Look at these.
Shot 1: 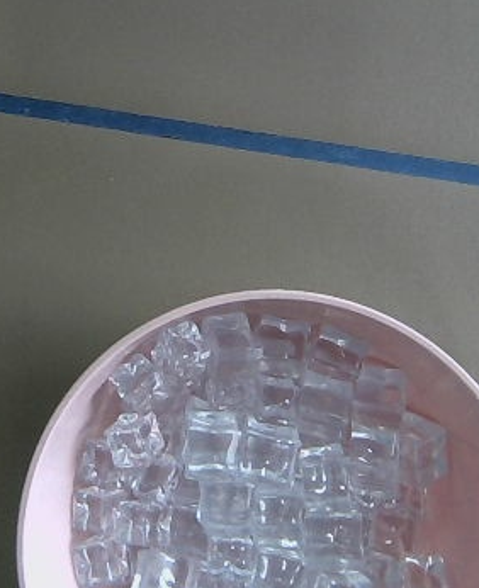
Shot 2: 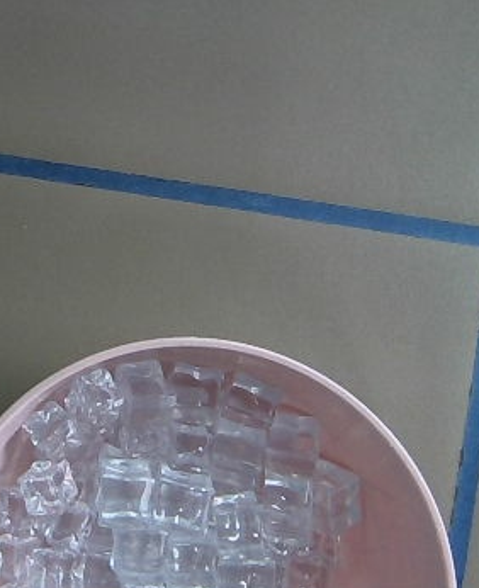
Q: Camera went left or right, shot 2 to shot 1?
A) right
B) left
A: B
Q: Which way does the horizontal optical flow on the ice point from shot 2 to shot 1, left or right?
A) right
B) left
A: A
